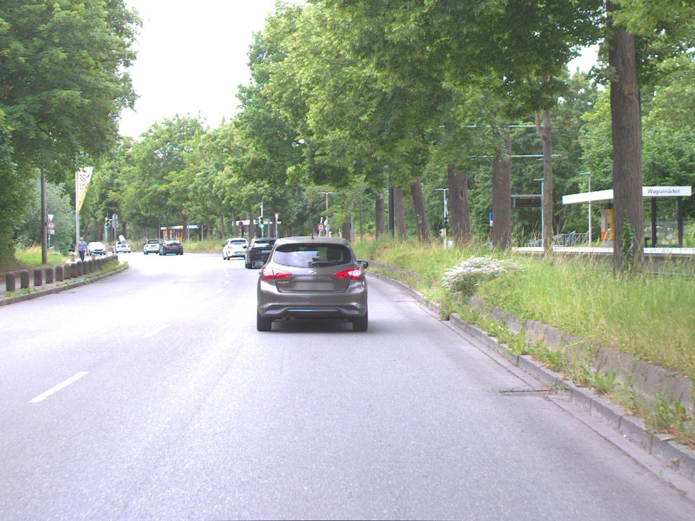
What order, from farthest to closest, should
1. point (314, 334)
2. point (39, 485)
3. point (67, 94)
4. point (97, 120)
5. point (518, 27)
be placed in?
point (97, 120)
point (67, 94)
point (518, 27)
point (314, 334)
point (39, 485)

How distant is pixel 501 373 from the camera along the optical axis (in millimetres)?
16976

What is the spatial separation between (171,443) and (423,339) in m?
11.4

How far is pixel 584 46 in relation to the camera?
2726 centimetres

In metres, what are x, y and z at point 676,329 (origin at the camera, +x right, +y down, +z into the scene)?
(2.88, 0.60, 13.08)

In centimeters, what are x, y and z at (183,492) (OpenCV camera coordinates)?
(-100, 140, 904)

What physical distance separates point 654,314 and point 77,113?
1600 inches

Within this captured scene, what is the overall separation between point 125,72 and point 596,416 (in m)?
48.0

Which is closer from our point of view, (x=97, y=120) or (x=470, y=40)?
(x=470, y=40)

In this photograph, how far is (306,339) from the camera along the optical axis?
2215 cm

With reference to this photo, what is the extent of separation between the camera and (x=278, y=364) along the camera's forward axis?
59.1ft

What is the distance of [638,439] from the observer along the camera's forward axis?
37.2 feet

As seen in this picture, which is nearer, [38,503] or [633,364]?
[38,503]

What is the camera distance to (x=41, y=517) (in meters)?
8.20

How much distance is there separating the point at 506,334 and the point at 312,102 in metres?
26.6

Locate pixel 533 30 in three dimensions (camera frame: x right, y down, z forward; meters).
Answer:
(3.10, -3.82, 24.90)

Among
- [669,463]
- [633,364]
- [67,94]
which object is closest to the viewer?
[669,463]

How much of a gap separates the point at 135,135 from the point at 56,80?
12501 millimetres

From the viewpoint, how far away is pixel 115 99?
5399 cm

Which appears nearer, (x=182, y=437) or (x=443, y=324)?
(x=182, y=437)

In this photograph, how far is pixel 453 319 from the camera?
26.9m

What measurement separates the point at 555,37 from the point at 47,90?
31.9 meters

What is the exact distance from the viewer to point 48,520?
8049mm
